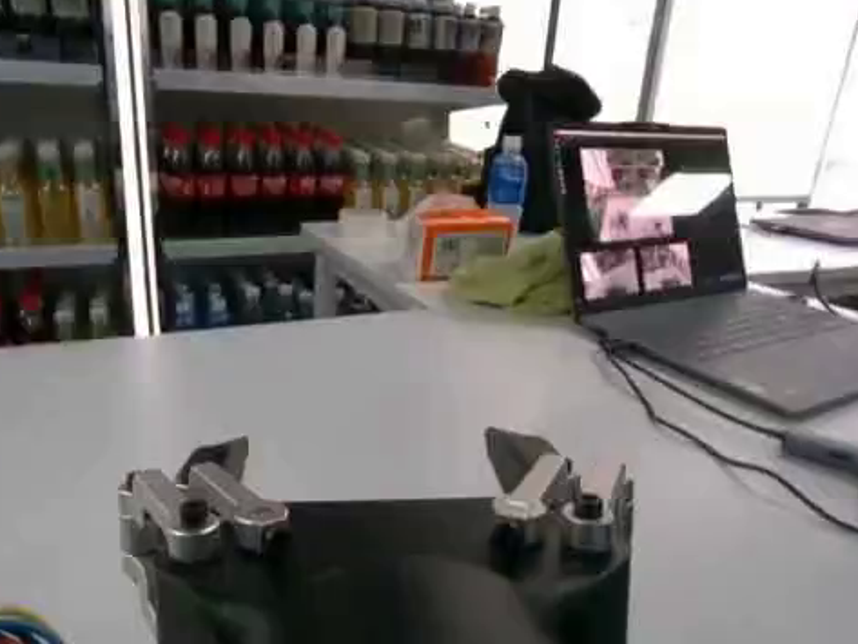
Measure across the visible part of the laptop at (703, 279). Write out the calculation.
True size ≈ 40.7 cm
Opposite edges: (557, 129), (828, 407)
Size in the image = sqrt((828 - 557)^2 + (407 - 129)^2) = 388 px
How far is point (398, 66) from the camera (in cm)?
147.2
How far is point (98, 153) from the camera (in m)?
1.268
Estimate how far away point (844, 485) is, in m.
0.422
